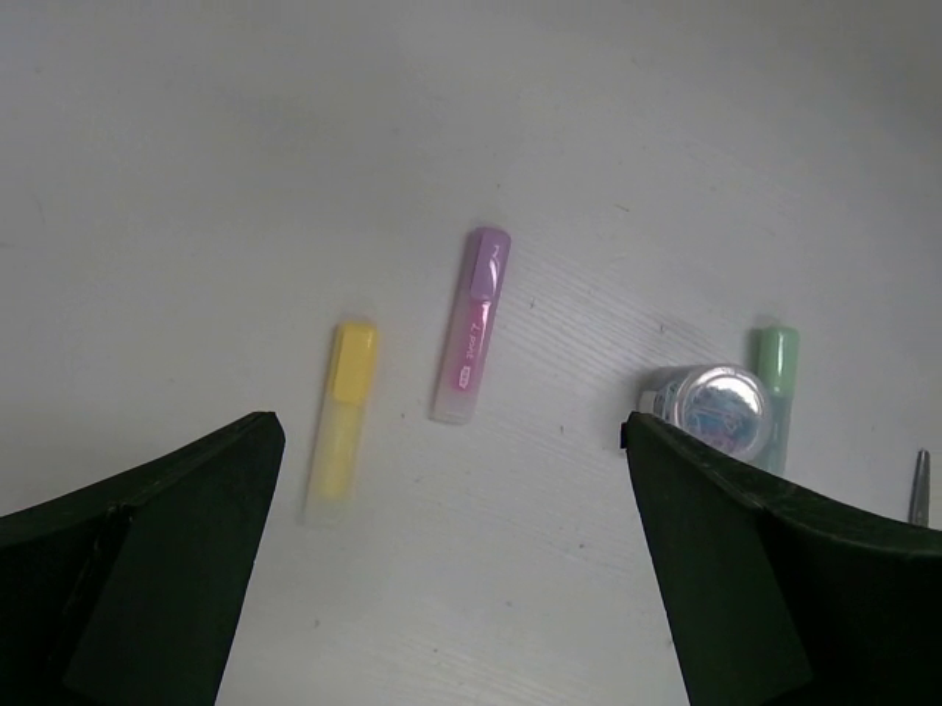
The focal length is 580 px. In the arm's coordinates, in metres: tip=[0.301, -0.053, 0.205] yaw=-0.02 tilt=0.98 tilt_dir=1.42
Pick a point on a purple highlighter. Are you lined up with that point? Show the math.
Purple highlighter: at (489, 243)
Going straight down, the gripper lands at: (404, 414)
Error right in the image ≈ 0.049 m
Error up in the image ≈ 0.100 m
Image right, in the arm's axes = (cos(yaw), sin(yaw)) = (cos(-0.02), sin(-0.02)) = (1.000, -0.020)
Image up, in the arm's axes = (-sin(yaw), cos(yaw)) = (0.020, 1.000)
Move = error right · image right + error up · image up = 0.049 · (1.000, -0.020) + 0.100 · (0.020, 1.000) = (0.051, 0.099) m
Target = tip + move = (0.301, -0.053) + (0.051, 0.099) = (0.352, 0.046) m
Length of the move = √(0.051² + 0.099²) = 0.111 m
Lined up (within 0.02 m)? 0.111 ≥ 0.02, so no
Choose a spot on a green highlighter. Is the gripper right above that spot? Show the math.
Green highlighter: at (780, 341)
Going straight down, the gripper lands at: (404, 414)
Error right in the image ≈ 0.240 m
Error up in the image ≈ 0.044 m
Image right, in the arm's axes = (cos(yaw), sin(yaw)) = (cos(-0.02), sin(-0.02)) = (1.000, -0.020)
Image up, in the arm's axes = (-sin(yaw), cos(yaw)) = (0.020, 1.000)
Move = error right · image right + error up · image up = 0.240 · (1.000, -0.020) + 0.044 · (0.020, 1.000) = (0.241, 0.039) m
Target = tip + move = (0.301, -0.053) + (0.241, 0.039) = (0.542, -0.014) m
Length of the move = √(0.241² + 0.039²) = 0.244 m
Lined up (within 0.02 m)? 0.244 ≥ 0.02, so no
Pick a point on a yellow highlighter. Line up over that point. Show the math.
Yellow highlighter: at (358, 337)
Going straight down, the gripper lands at: (404, 414)
Error right in the image ≈ -0.027 m
Error up in the image ≈ 0.043 m
Image right, in the arm's axes = (cos(yaw), sin(yaw)) = (cos(-0.02), sin(-0.02)) = (1.000, -0.020)
Image up, in the arm's axes = (-sin(yaw), cos(yaw)) = (0.020, 1.000)
Move = error right · image right + error up · image up = -0.027 · (1.000, -0.020) + 0.043 · (0.020, 1.000) = (-0.026, 0.044) m
Target = tip + move = (0.301, -0.053) + (-0.026, 0.044) = (0.275, -0.009) m
Length of the move = √((-0.026)² + 0.044²) = 0.051 m
Already lined up (within 0.02 m)? 0.051 ≥ 0.02, so no
